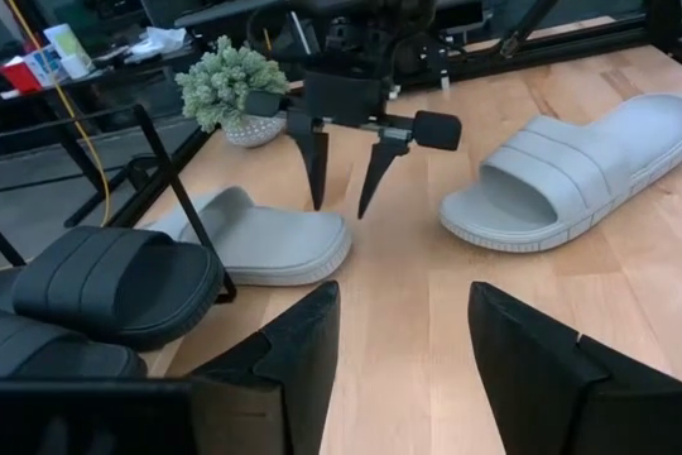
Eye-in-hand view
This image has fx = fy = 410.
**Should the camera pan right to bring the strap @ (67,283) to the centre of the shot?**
no

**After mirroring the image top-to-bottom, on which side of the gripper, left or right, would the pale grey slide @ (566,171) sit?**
right

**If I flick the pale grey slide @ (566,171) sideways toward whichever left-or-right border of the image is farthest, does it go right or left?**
left

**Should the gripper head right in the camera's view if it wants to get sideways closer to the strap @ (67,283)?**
no

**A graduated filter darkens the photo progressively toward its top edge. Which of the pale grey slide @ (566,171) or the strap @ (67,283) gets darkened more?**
the pale grey slide

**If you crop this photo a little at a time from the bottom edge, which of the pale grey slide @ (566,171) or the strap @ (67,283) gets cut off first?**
the strap

